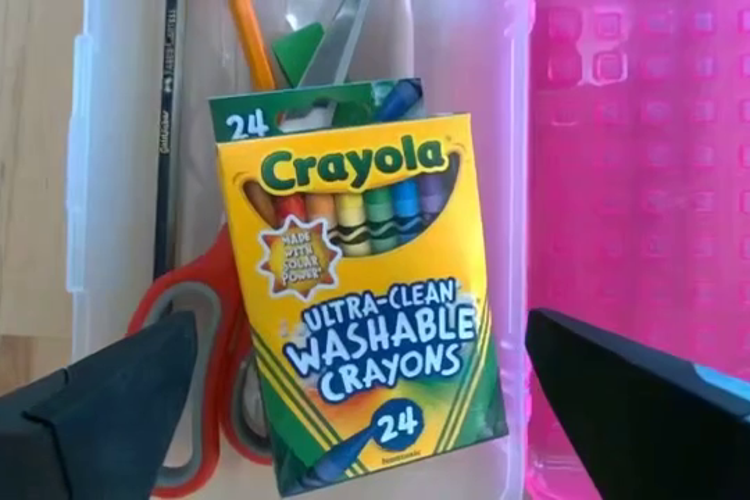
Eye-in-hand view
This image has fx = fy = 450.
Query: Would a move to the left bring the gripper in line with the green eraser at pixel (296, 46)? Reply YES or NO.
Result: YES
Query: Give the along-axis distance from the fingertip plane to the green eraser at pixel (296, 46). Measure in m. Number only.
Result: 0.079
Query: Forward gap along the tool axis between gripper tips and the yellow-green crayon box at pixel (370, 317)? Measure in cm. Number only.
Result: 1.1
